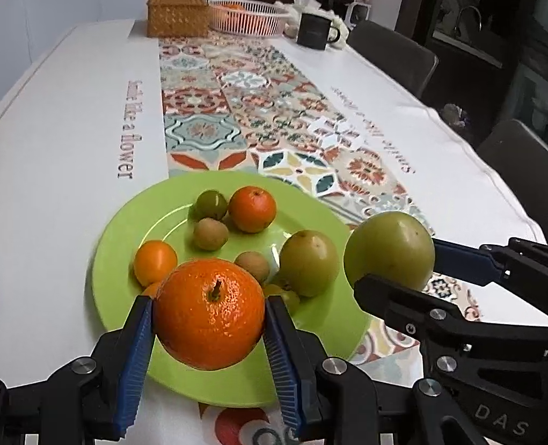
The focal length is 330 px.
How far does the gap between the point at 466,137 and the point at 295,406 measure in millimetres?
2488

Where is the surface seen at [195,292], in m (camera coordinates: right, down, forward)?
(-0.025, 0.023, 0.102)

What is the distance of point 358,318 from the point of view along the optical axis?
9.28 inches

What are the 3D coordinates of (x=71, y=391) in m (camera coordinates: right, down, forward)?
(-0.046, 0.041, 0.060)

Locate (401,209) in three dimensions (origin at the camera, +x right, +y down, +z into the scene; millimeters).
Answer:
(154, -15, 376)

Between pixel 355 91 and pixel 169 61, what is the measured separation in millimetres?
380

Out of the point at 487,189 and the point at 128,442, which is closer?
the point at 128,442

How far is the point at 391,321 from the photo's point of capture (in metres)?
0.131

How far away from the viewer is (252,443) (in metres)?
0.174

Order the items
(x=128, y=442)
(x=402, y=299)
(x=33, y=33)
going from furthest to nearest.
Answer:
(x=33, y=33), (x=128, y=442), (x=402, y=299)

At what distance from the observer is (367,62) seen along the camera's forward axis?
0.851m

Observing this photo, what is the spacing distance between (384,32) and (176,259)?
3.098ft

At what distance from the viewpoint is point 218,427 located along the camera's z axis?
177 mm

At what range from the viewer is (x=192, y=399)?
0.554 feet

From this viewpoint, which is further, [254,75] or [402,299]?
[254,75]

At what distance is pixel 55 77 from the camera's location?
0.472 meters

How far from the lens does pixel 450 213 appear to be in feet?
1.301

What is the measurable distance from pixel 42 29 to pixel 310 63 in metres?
1.591

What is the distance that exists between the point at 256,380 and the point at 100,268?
135 millimetres

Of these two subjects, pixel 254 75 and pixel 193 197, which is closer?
pixel 193 197

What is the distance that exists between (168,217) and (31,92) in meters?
0.418

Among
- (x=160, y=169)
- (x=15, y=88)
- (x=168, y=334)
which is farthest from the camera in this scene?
(x=15, y=88)

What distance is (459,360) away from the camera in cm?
8.6
